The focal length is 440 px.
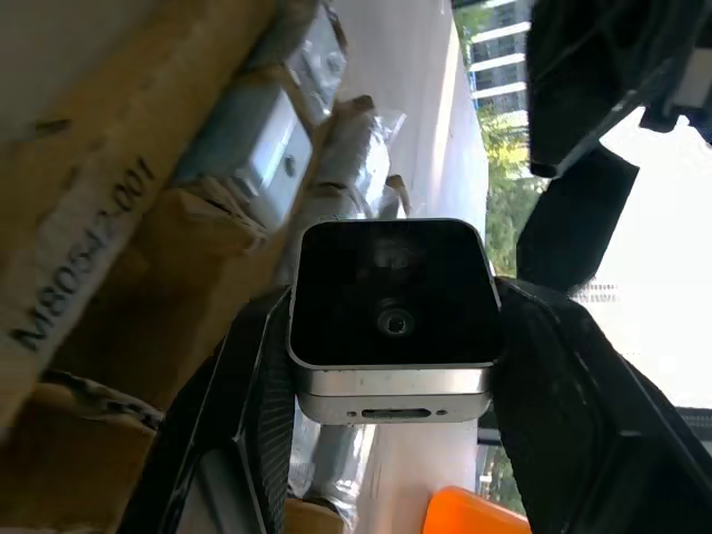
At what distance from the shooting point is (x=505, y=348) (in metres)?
0.081

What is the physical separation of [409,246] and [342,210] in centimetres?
6.6

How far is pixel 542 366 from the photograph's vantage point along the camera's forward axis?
6.9 cm

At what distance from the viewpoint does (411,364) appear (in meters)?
0.079

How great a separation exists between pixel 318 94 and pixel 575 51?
0.082m

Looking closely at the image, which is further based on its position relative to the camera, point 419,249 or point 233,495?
point 419,249

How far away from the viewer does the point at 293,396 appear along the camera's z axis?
0.284 feet

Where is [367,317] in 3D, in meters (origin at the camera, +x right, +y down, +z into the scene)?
(0.004, 0.010, 0.087)

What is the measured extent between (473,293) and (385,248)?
0.022 meters

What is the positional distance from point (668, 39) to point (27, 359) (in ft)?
0.440

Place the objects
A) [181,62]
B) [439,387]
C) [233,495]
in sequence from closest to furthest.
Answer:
1. [233,495]
2. [439,387]
3. [181,62]

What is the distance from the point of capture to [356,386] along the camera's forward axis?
8.1 cm

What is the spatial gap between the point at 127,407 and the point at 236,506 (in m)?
0.033

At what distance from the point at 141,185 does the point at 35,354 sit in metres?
0.039

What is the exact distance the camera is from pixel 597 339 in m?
0.066

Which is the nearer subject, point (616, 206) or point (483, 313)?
point (483, 313)

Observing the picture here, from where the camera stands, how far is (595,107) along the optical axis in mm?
90

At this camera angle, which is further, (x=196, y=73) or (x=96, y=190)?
(x=196, y=73)

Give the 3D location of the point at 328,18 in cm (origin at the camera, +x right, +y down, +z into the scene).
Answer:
(-0.8, -8.9, 15.8)

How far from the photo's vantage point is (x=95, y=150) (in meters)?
0.083

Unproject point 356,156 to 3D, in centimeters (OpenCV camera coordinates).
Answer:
(0.3, -4.4, 17.7)

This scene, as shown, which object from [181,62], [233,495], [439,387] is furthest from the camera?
[181,62]

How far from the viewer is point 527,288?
86mm
